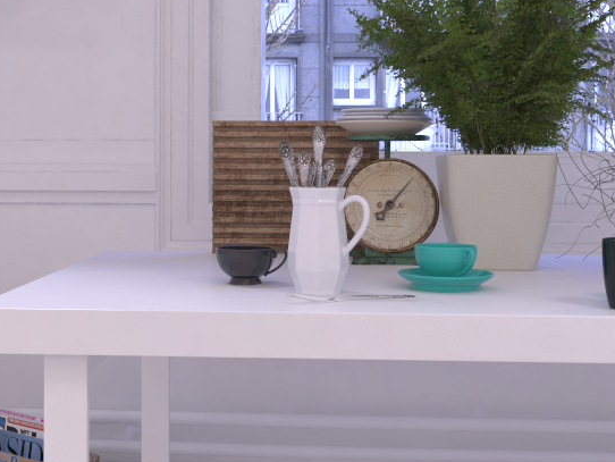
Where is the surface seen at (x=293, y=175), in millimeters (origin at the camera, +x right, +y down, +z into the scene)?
(-18, -70, 1256)

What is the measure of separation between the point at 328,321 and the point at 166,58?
113cm

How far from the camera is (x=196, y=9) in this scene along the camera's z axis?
81.5 inches

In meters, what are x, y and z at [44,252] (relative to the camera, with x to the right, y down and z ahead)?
(-0.56, 0.05, 2.11)

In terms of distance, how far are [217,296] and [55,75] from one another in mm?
1053

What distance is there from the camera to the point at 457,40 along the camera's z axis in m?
1.45

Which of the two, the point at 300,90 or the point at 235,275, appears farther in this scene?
the point at 300,90

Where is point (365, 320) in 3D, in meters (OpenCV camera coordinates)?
(0.06, 0.09, 1.09)

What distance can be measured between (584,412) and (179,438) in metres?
0.83

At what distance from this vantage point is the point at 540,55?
4.74 feet

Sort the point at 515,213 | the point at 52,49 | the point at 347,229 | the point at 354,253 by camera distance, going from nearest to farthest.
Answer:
the point at 515,213, the point at 347,229, the point at 354,253, the point at 52,49

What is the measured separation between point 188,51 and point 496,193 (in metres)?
0.84

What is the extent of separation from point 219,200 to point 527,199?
55 cm

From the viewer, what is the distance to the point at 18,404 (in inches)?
83.7

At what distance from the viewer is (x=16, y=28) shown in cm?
207

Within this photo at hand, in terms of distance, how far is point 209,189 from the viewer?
6.95ft

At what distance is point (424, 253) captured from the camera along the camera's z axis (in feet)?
4.20

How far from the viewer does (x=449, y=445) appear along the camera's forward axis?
6.98ft

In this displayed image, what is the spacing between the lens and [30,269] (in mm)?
2107

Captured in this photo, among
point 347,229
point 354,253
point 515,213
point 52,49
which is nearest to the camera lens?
point 515,213

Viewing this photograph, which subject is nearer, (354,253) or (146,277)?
(146,277)

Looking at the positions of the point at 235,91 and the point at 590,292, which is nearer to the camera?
the point at 590,292

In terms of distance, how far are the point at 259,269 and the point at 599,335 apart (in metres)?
0.44
